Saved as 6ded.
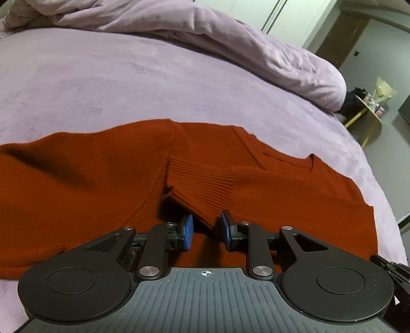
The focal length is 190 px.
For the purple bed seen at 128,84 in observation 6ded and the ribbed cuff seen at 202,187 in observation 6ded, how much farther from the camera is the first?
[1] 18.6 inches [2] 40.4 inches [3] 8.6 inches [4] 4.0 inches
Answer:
[4] 4.0 inches
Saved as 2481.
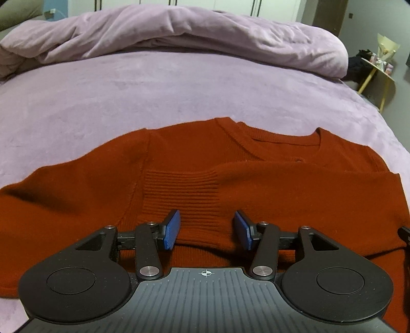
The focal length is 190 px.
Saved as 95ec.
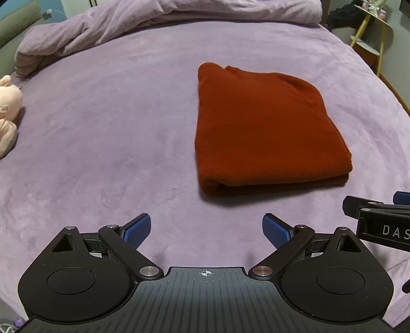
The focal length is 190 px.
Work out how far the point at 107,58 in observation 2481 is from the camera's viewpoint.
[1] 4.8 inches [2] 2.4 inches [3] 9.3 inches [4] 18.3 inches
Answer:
[4] 18.3 inches
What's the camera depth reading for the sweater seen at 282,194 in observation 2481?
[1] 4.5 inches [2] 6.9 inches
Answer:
[2] 6.9 inches
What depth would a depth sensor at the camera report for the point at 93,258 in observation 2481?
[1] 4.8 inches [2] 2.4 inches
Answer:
[2] 2.4 inches
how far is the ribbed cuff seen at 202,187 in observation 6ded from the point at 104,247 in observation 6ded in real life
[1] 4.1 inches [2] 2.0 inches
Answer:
[1] 4.1 inches
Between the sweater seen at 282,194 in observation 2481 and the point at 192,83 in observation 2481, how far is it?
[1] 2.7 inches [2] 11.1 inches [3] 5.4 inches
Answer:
[2] 11.1 inches
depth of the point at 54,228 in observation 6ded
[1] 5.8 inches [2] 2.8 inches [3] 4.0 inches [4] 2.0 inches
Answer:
[3] 4.0 inches
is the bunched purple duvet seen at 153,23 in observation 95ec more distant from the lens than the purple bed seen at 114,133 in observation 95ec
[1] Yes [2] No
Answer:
[1] Yes
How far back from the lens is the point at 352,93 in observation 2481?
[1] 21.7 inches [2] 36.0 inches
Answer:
[1] 21.7 inches
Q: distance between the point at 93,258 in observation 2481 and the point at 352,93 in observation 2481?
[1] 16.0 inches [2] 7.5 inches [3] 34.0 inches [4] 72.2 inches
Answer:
[3] 34.0 inches
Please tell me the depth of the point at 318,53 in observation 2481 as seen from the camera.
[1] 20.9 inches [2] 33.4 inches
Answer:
[1] 20.9 inches
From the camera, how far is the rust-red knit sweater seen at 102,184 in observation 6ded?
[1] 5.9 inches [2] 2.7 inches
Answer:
[1] 5.9 inches
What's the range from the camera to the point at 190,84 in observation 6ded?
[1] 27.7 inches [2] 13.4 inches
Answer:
[2] 13.4 inches
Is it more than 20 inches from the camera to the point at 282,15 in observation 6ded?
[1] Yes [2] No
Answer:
[1] Yes
